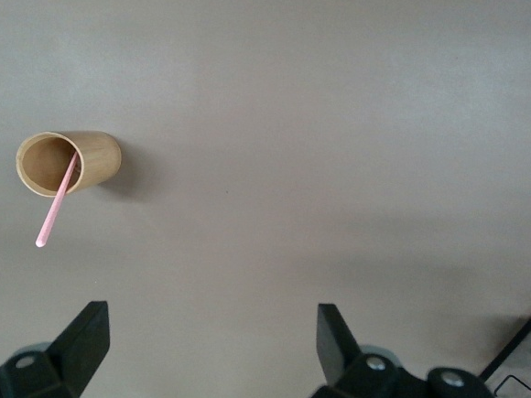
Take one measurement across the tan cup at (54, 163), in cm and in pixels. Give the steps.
Actual span ≈ 13.8 cm
Edge pixels: (16, 165), (120, 161)
Span in pixels = sqrt((120 - 16)^2 + (165 - 161)^2) = 104 px
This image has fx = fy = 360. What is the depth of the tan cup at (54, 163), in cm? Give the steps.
Depth = focal length * actual span / span in pixels = 360 * 13.8 / 104 = 47.8 cm
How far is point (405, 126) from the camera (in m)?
0.524
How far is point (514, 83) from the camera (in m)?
0.509
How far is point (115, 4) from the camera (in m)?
0.510
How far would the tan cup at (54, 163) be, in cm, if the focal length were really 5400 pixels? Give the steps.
Depth = focal length * actual span / span in pixels = 5400 * 13.8 / 104 = 716.5 cm
